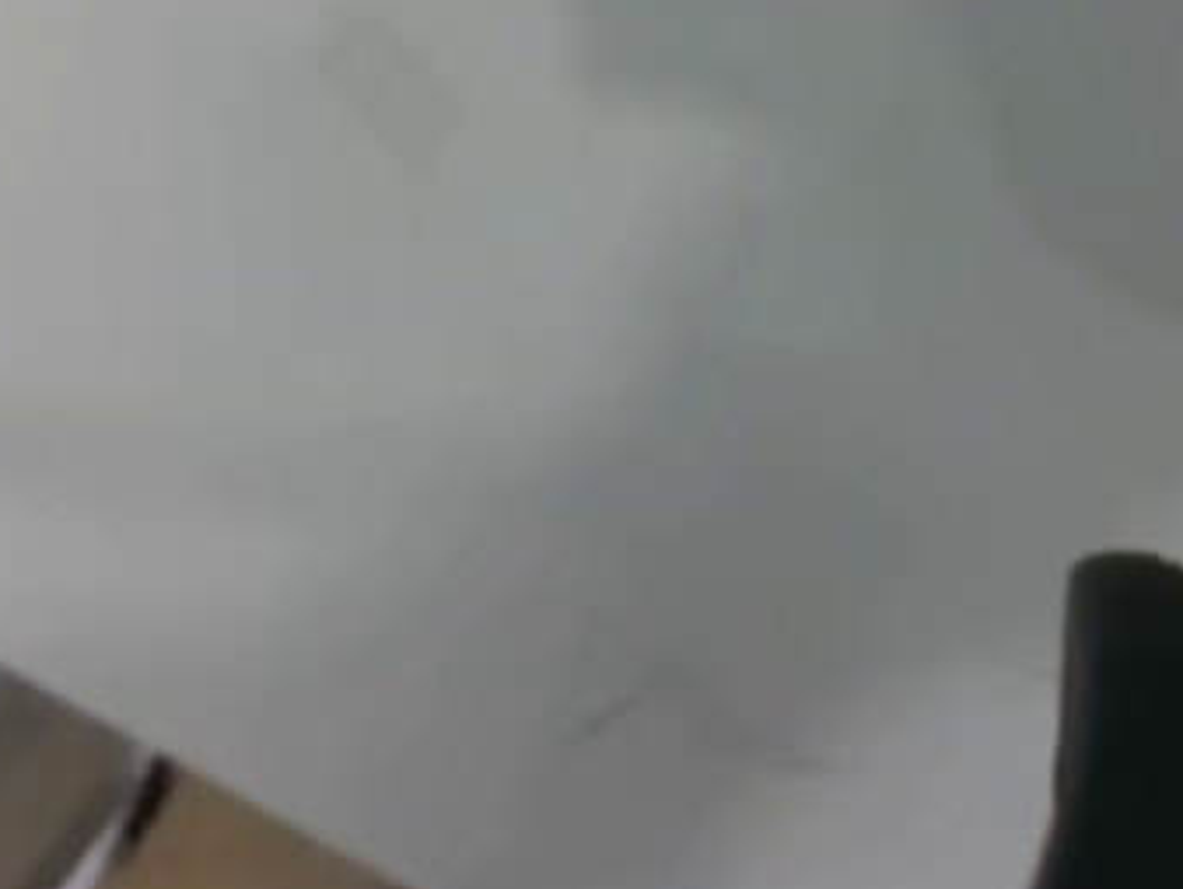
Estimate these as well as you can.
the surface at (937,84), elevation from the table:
0 cm
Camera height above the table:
23 cm
